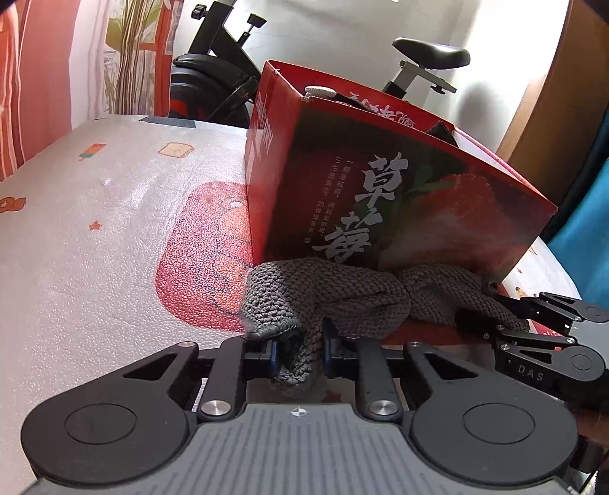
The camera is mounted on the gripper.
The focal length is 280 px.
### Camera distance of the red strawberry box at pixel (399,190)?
Around 172 millimeters

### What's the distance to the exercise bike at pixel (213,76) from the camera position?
Around 692 millimeters

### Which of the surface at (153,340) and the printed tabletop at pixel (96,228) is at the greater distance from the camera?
The printed tabletop at pixel (96,228)

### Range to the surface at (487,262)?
Around 253 millimeters

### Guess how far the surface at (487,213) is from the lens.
Around 200 millimeters

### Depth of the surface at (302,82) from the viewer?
Around 307 millimeters

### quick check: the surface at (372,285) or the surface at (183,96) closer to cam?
The surface at (372,285)

